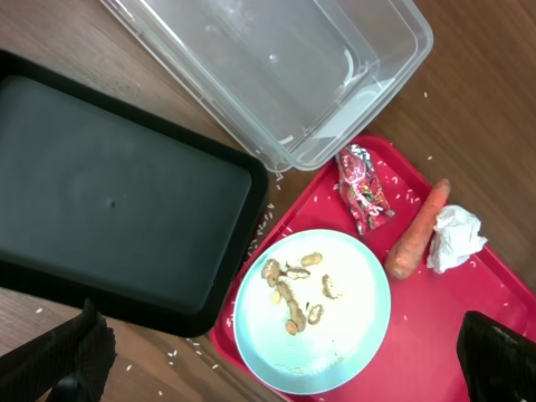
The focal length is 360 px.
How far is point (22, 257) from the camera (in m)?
0.33
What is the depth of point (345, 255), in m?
0.41
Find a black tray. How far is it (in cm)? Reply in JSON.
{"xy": [95, 206], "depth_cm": 34.9}
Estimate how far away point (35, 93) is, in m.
0.33
